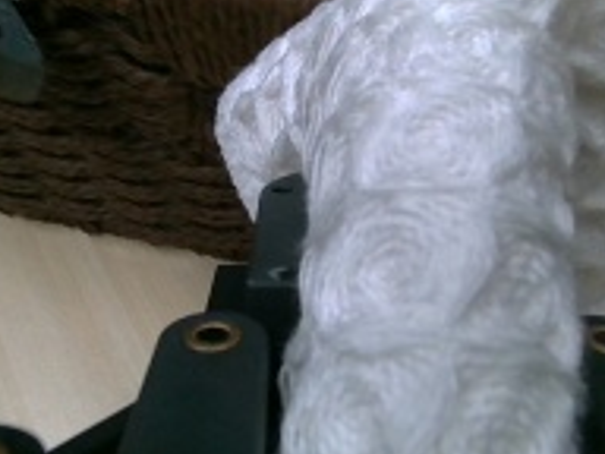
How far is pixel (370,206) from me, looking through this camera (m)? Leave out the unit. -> 0.066
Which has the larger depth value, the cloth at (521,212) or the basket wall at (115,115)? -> basket wall
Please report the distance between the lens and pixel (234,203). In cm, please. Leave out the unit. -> 21.1
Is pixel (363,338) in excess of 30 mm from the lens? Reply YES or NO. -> YES
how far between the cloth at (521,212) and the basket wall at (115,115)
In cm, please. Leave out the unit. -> 14.7
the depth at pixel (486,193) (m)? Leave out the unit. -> 0.065
